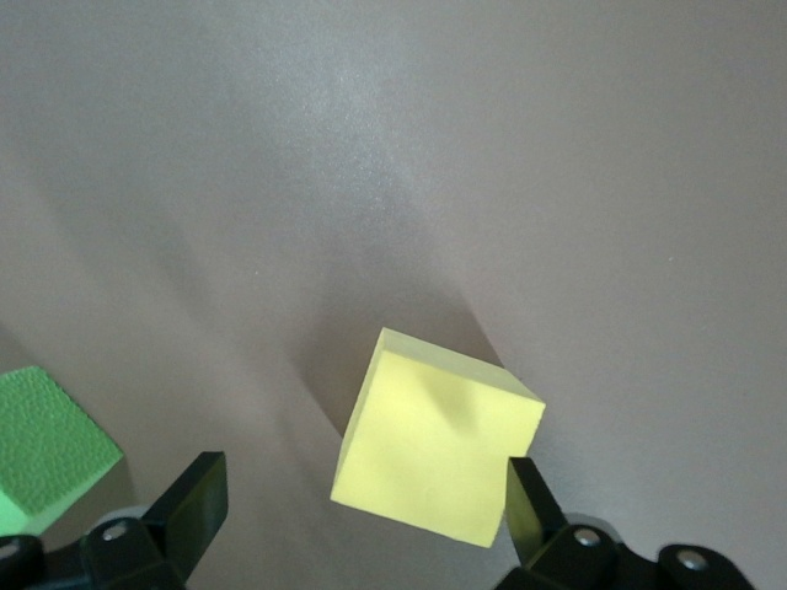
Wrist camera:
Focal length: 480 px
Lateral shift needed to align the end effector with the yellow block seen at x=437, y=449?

From here, 0.025 m to the right.

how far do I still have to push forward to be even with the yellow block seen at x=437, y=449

0.011 m ahead.

